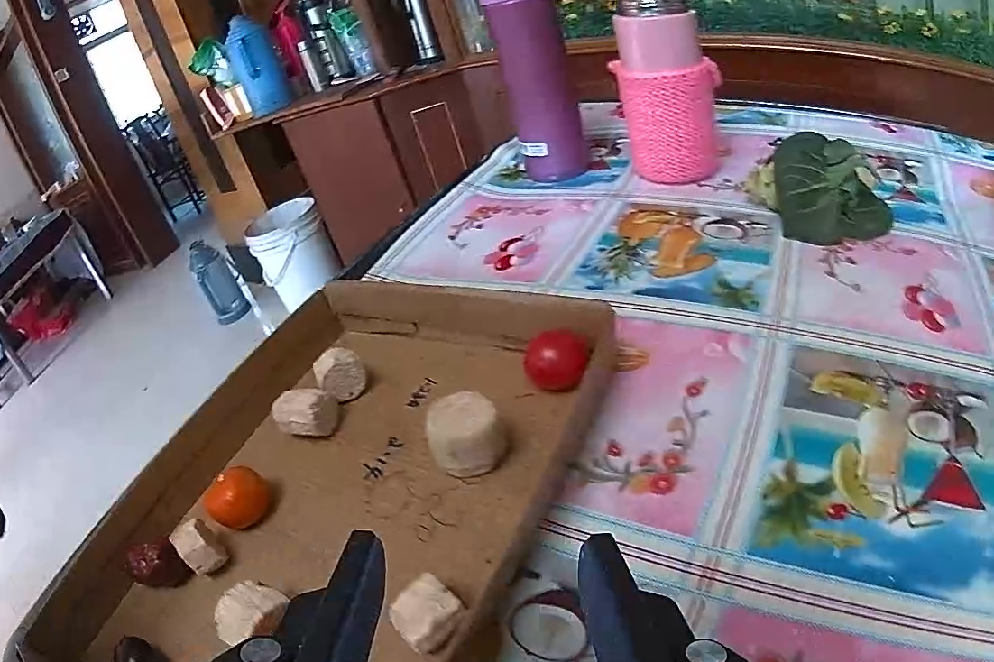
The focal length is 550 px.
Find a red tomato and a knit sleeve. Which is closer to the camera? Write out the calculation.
Red tomato: at (556, 359), depth ≈ 26.8 cm
Knit sleeve: at (667, 91), depth ≈ 36.1 cm
Compare the depths: 26.8 < 36.1
Answer: red tomato
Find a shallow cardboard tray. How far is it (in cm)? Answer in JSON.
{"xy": [505, 321], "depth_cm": 30.0}
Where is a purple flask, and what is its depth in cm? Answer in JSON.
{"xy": [532, 68], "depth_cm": 41.2}
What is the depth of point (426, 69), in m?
1.342
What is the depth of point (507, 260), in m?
0.396
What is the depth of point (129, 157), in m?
2.914
